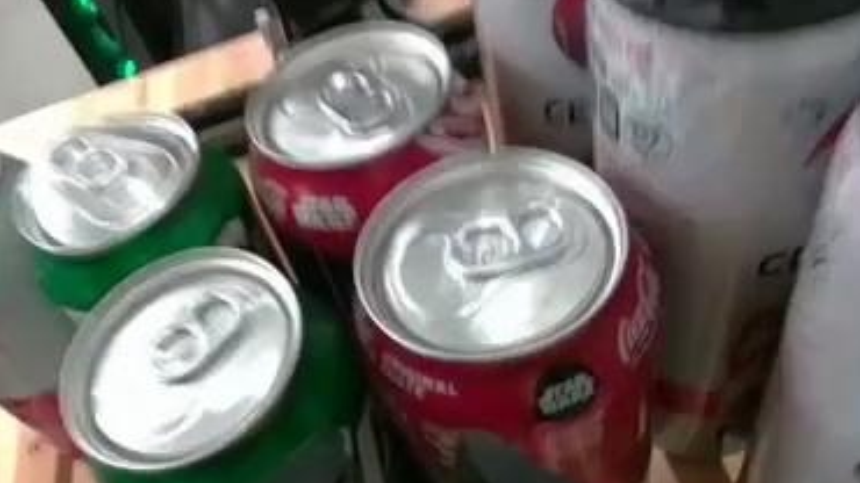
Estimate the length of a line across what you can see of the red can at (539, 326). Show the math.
Actual size ~ 5.8 cm
Edges: (358, 316), (655, 334)
Size in the image = sqrt((655 - 358)**2 + (334 - 316)**2) = 298 px
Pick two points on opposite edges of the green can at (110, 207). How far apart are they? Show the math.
Actual size ~ 5.6 cm
Edges: (31, 242), (225, 158)
Size in the image = sqrt((225 - 31)**2 + (242 - 158)**2) = 211 px
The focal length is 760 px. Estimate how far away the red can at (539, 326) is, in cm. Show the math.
Depth = focal length * actual size / size in the image = 760 * 5.8 / 298 = 14.8 cm
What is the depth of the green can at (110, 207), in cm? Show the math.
Depth = focal length * actual size / size in the image = 760 * 5.6 / 211 = 20.2 cm
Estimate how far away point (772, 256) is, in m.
0.147
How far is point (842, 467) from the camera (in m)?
0.133
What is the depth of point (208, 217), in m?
0.195
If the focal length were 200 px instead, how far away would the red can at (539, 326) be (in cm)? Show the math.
Depth = focal length * actual size / size in the image = 200 * 5.8 / 298 = 3.9 cm
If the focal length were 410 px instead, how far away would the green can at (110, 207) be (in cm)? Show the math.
Depth = focal length * actual size / size in the image = 410 * 5.6 / 211 = 10.9 cm
